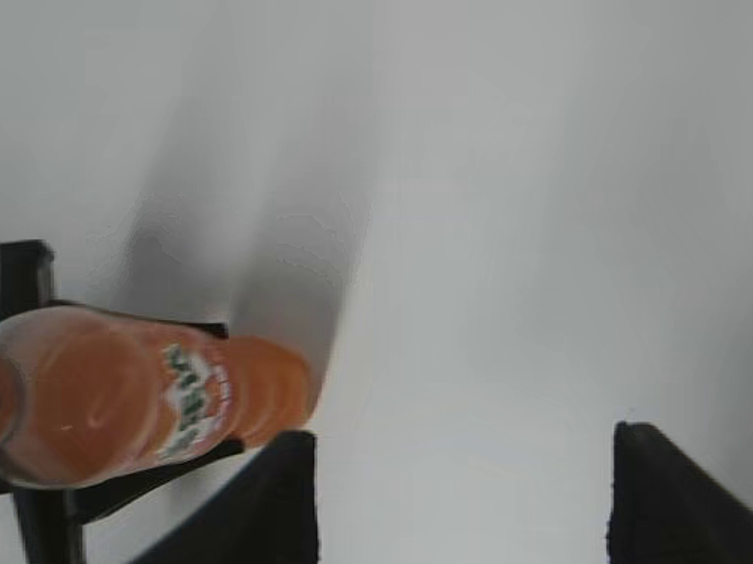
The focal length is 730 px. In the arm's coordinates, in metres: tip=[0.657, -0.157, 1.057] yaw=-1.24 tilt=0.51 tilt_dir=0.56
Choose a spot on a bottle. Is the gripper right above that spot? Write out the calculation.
Bottle: at (126, 397)
Going straight down, the gripper lands at: (519, 416)
Offset right in the image ≈ -0.117 m
Offset up in the image ≈ 0.014 m
Image right, in the arm's axes = (cos(yaw), sin(yaw)) = (cos(-1.24), sin(-1.24)) = (0.325, -0.946)
Image up, in the arm's axes = (-sin(yaw), cos(yaw)) = (0.946, 0.325)
Move = offset right * image right + offset up * image up = -0.117 * (0.325, -0.946) + 0.014 * (0.946, 0.325) = (-0.025, 0.115) m
Goal = tip + move = (0.657, -0.157) + (-0.025, 0.115) = (0.632, -0.042) m
Length of the move = sqrt((-0.025)^2 + 0.115^2) = 0.118 m
Lined up (within 0.02 m)? 0.118 >= 0.02, so no
